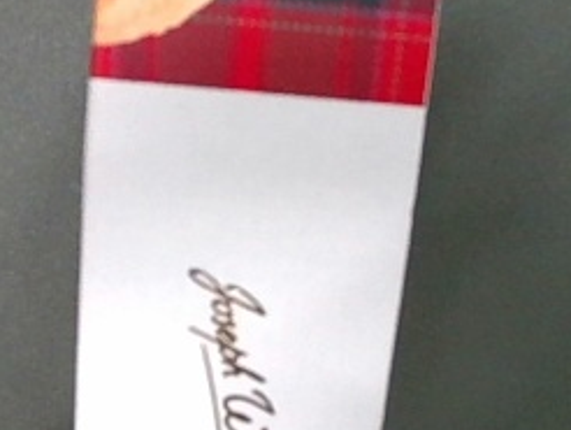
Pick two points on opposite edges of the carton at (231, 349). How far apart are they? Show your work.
Physical span ≈ 4.2 cm
Endpoints: (78, 338), (390, 361)
Span in pixels = √((390 − 78)² + (361 − 338)²) = 313 px
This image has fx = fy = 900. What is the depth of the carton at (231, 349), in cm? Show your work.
Depth = focal length × physical span / span in pixels = 900 × 4.2 / 313 = 12.1 cm
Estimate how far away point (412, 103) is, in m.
0.113
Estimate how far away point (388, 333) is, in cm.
11.9
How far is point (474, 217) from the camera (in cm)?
18.9
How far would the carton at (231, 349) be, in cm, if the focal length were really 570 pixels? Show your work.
Depth = focal length × physical span / span in pixels = 570 × 4.2 / 313 = 7.6 cm
